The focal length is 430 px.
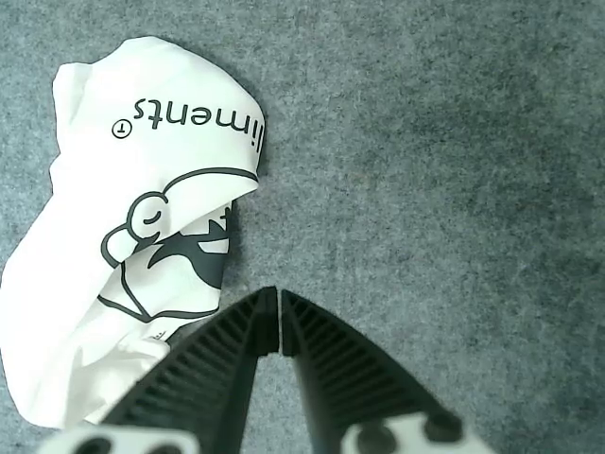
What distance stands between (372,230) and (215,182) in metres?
0.100

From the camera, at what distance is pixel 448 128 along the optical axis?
25.4 centimetres

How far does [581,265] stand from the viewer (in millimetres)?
249

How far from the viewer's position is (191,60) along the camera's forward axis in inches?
10.15

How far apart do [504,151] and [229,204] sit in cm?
16.8

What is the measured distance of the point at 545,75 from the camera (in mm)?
246

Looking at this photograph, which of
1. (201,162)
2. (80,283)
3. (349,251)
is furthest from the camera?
(349,251)

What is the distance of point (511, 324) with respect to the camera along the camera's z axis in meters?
0.256

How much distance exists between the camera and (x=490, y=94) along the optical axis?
0.250m

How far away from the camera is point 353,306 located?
26.8cm

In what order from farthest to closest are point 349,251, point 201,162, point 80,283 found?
1. point 349,251
2. point 201,162
3. point 80,283

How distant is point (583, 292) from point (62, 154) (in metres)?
0.314

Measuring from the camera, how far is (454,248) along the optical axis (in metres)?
0.258

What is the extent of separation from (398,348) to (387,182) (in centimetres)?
10.3

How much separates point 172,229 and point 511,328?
209 millimetres

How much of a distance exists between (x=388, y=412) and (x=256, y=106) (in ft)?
0.702

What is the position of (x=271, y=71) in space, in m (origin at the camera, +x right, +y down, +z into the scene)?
(-0.018, -0.097, 0.267)

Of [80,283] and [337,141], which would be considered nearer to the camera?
[80,283]

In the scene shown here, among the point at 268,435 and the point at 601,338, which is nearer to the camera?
the point at 601,338

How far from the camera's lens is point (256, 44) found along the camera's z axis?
26.7 centimetres

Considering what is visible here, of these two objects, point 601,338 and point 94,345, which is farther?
point 601,338

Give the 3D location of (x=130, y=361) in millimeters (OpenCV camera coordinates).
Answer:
(-100, 79, 252)

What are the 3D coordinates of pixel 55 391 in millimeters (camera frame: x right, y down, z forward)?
(-127, 85, 221)
